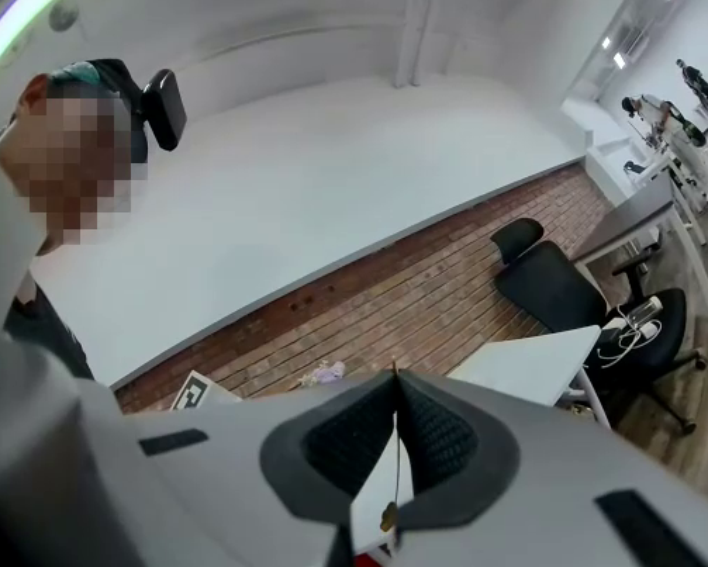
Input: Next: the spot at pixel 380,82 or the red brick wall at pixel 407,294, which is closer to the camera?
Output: the red brick wall at pixel 407,294
